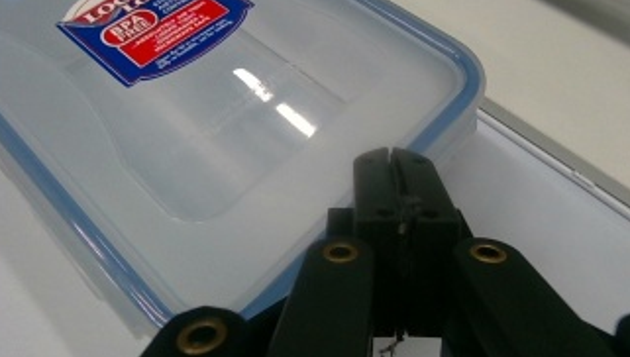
Prompt: Along the viewing direction, how far away is the spot at pixel (116,63)? (in metres)
Response: 0.135 m

Prompt: I'd like the distance from the camera to the spot at pixel (497,75). (in metres)
Response: 0.201 m

Prompt: Please estimate how far the spot at pixel (472,153) lies from the spot at pixel (295,36). (in metres)
Response: 0.102 m

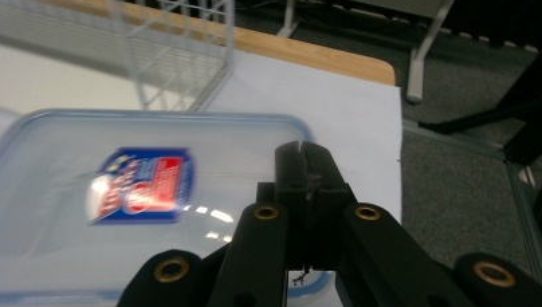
Prompt: Along the viewing direction, how far away is the spot at pixel (86,220)? (in metres)
Response: 0.217 m

Prompt: I'd like the distance from the camera to the spot at pixel (255,89). (in metres)
Response: 0.341 m

Prompt: Please estimate how far the spot at pixel (114,250) lies from the spot at pixel (255,89). (in metres)
Response: 0.218 m

